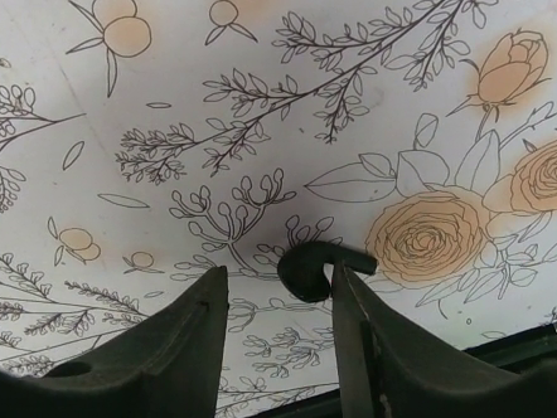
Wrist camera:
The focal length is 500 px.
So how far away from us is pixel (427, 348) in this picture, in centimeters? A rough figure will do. 8
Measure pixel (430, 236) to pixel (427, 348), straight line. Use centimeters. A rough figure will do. 8
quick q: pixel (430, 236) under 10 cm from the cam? No
